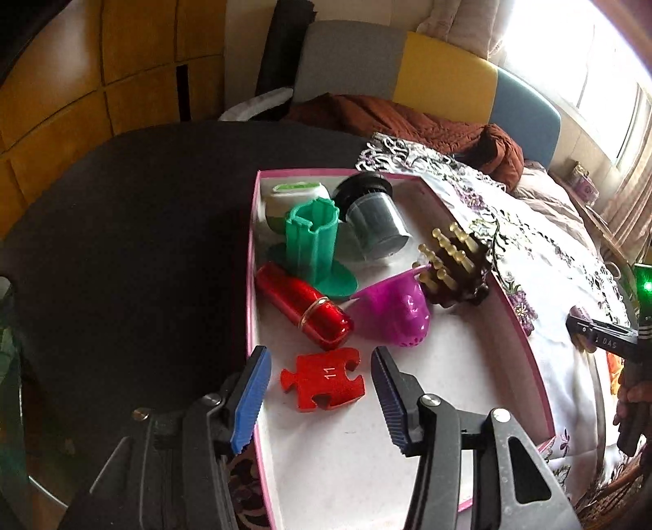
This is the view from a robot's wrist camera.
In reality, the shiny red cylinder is 2.5 centimetres wide.
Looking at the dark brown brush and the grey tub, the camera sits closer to the dark brown brush.
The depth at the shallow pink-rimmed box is 13.7 centimetres.
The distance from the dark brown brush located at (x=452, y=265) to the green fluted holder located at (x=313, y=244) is 9.7 centimetres.
